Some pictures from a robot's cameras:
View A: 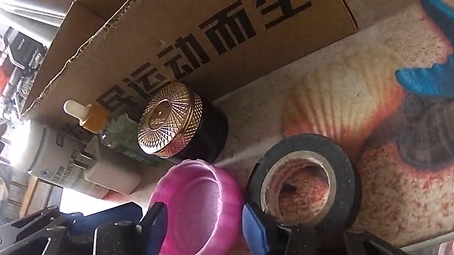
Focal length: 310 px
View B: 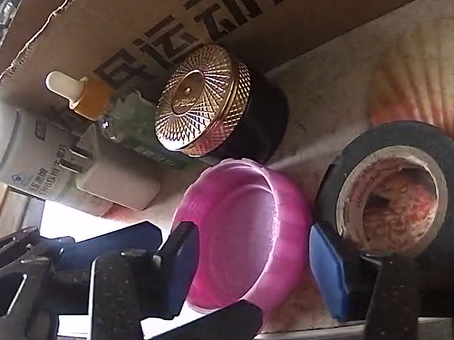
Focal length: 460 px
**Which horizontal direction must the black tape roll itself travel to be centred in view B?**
left

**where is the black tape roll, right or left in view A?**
right

